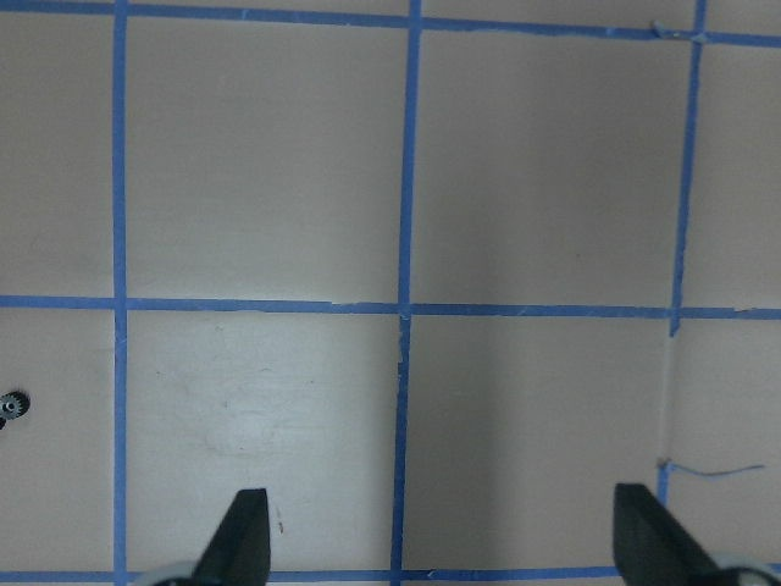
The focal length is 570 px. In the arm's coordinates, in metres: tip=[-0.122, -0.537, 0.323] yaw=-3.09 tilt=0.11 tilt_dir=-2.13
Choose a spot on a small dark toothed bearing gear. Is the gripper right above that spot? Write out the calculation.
Small dark toothed bearing gear: pixel (15, 403)
Where the gripper would land: (386, 353)
Error right in the picture ~ -0.309 m
Error up in the picture ~ -0.033 m
Picture right, in the arm's axes = (cos(yaw), sin(yaw)) = (cos(-3.09), sin(-3.09)) = (-0.999, -0.052)
Picture up, in the arm's axes = (-sin(yaw), cos(yaw)) = (0.052, -0.999)
Move = error right * picture right + error up * picture up = -0.309 * (-0.999, -0.052) + (-0.033) * (0.052, -0.999) = (0.307, 0.049) m
Target = tip + move = (-0.122, -0.537) + (0.307, 0.049) = (0.185, -0.488) m
Length of the move = sqrt(0.307**2 + 0.049**2) = 0.311 m
Lined up (within 0.02 m)? 0.311 >= 0.02, so no
